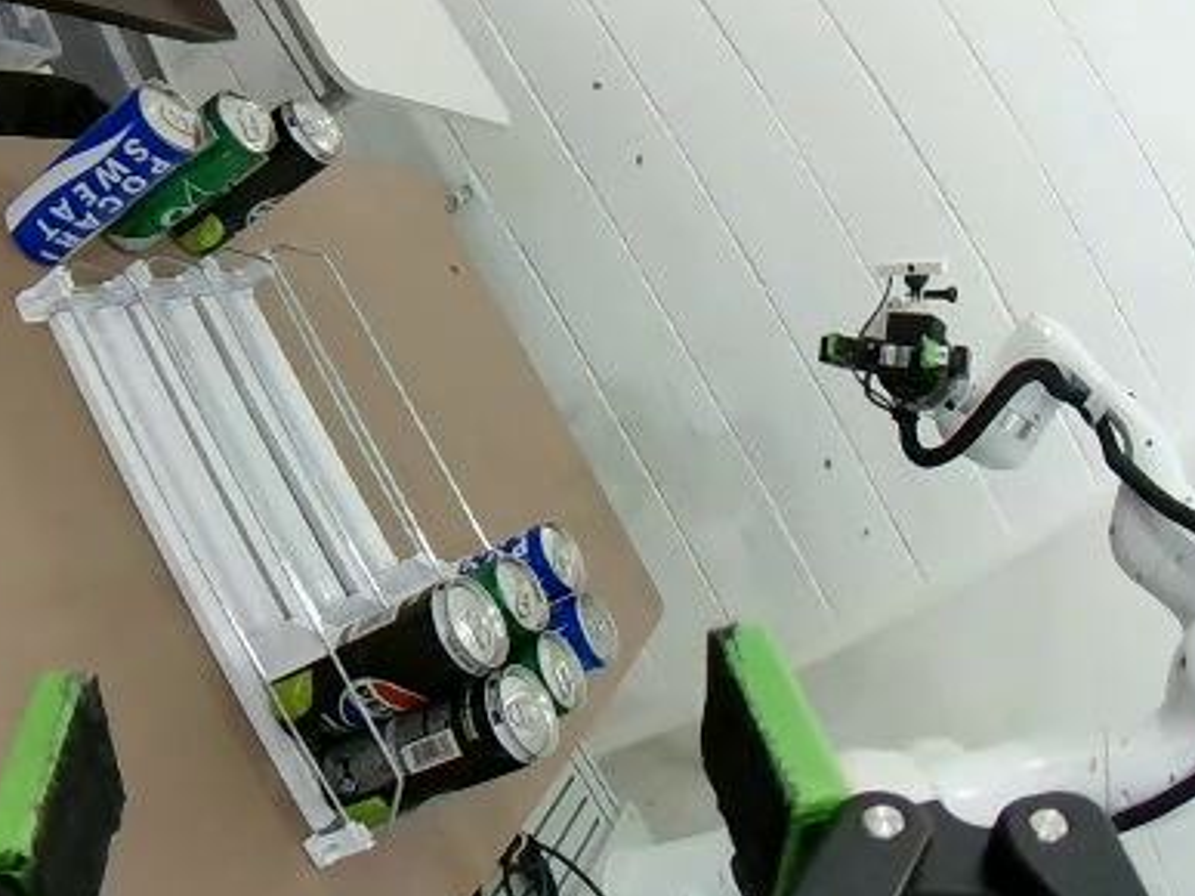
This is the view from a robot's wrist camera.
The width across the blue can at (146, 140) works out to five centimetres.
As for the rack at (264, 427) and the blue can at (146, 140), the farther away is the rack.
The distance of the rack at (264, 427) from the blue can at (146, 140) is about twenty-four centimetres.
